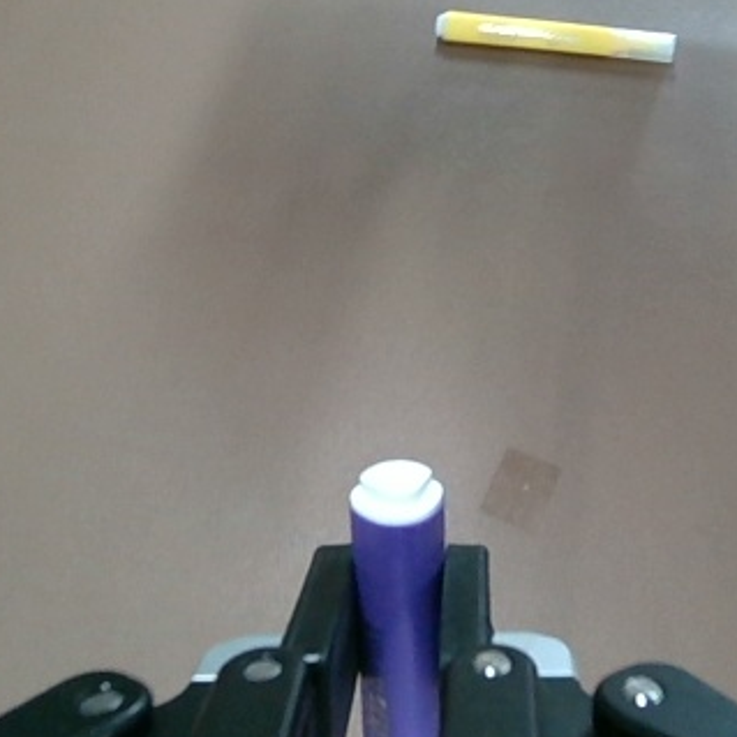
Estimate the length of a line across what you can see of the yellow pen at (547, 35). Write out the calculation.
Real size ~ 13.3 cm
Opposite edges: (437, 25), (673, 48)
Size in pixels = sqrt((673 - 437)**2 + (48 - 25)**2) = 237 px
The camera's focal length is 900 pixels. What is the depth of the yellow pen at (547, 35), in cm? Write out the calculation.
Distance = focal length * real size / size in pixels = 900 * 13.3 / 237 = 50.5 cm
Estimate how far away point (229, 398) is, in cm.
38.3
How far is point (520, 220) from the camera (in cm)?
43.6
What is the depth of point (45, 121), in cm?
47.7
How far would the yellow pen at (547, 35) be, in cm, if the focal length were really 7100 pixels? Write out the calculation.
Distance = focal length * real size / size in pixels = 7100 * 13.3 / 237 = 398.4 cm
